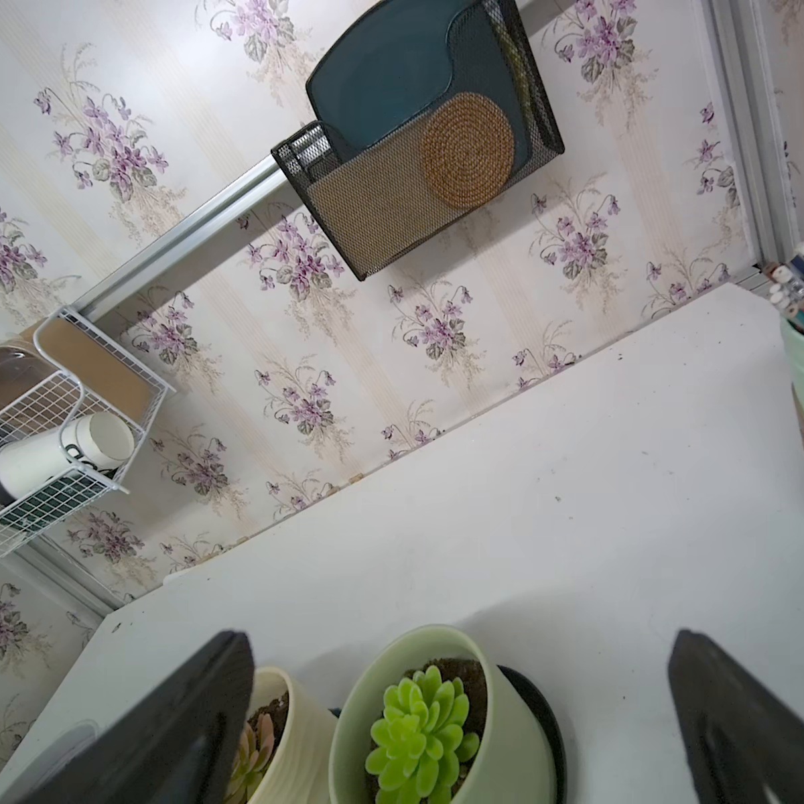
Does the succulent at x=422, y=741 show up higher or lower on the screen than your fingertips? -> lower
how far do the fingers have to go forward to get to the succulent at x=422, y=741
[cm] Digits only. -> 7.0
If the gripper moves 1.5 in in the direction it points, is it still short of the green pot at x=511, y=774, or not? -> yep
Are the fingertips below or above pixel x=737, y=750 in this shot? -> above
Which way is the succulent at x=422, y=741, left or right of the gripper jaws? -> left
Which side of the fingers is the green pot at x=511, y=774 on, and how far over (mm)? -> right by 29
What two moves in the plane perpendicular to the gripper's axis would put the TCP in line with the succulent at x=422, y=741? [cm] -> left by 1.6, down by 15.9
